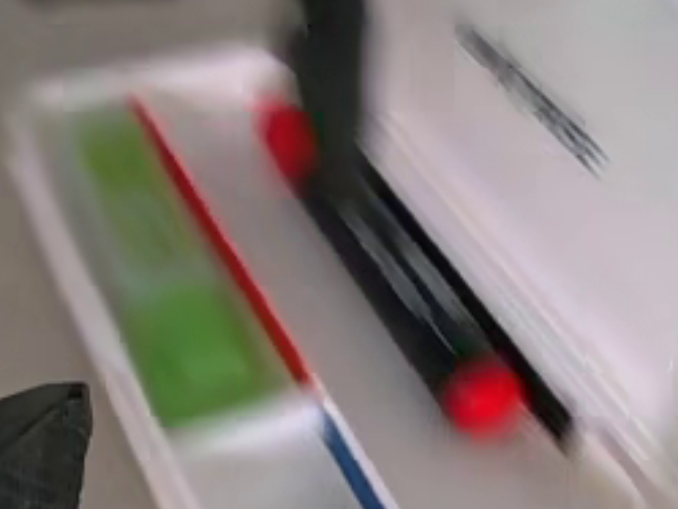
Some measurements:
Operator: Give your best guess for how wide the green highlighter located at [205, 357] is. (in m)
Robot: 0.028 metres
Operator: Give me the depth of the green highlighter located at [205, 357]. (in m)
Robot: 0.250 metres
